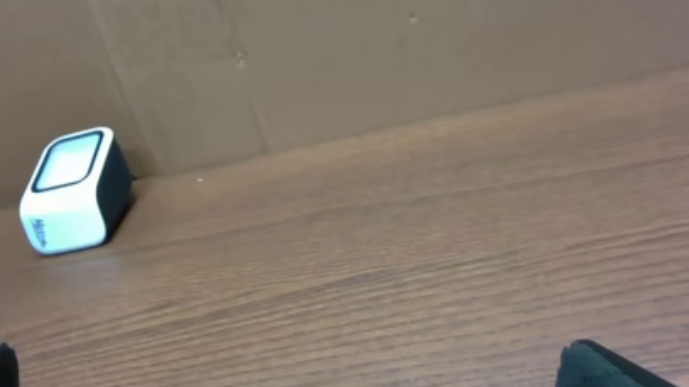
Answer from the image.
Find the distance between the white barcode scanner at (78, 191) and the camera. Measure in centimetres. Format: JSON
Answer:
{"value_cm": 55}
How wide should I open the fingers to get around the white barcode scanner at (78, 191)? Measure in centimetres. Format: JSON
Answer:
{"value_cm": 12}
